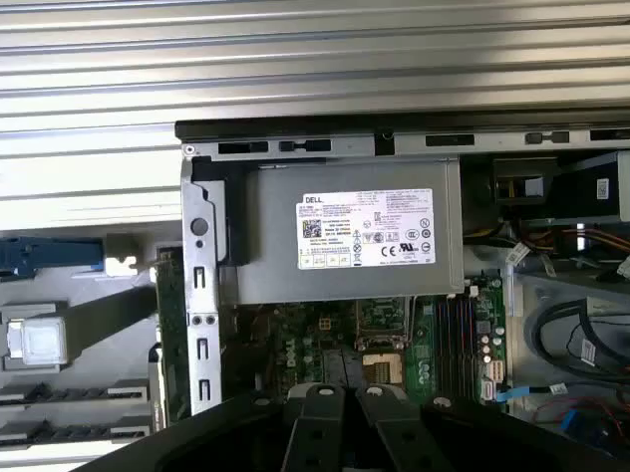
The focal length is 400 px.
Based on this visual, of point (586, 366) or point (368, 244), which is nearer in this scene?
point (368, 244)

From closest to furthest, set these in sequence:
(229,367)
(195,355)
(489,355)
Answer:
(195,355)
(229,367)
(489,355)

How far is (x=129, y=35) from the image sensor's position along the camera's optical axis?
14.75 inches

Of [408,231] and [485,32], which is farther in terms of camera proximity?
[485,32]

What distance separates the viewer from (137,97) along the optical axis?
0.375 m

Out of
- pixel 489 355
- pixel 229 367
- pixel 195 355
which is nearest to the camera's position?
pixel 195 355

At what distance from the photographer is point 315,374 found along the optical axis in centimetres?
35.7

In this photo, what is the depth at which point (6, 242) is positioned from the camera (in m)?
0.233

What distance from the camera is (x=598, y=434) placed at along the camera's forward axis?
329mm

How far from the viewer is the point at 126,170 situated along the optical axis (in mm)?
376

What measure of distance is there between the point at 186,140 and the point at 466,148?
15.1 cm

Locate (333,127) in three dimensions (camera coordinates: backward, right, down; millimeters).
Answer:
(-212, 10, -58)

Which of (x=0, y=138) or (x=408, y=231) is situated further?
(x=0, y=138)

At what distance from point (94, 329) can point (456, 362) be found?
30.4cm

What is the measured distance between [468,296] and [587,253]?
11.8 centimetres

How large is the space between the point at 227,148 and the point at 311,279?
85mm

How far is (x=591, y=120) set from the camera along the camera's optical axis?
0.215 metres

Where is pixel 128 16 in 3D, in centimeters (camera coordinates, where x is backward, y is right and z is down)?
(-37.4, -17.8, -21.0)

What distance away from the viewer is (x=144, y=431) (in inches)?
13.88

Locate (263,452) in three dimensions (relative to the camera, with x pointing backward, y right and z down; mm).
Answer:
(-101, -13, 56)

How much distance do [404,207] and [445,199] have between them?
2.4 cm

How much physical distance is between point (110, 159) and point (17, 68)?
12.5cm

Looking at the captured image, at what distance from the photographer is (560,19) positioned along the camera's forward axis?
0.369 m
